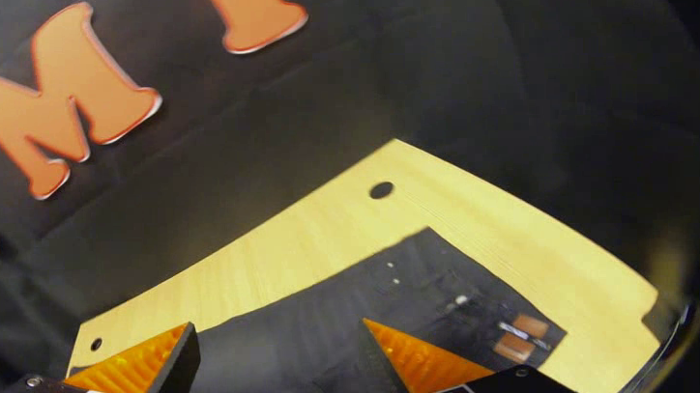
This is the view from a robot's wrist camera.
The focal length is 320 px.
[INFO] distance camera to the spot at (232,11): 0.43 m
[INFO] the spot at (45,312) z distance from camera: 0.57 m
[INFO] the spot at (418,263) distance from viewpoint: 0.45 m
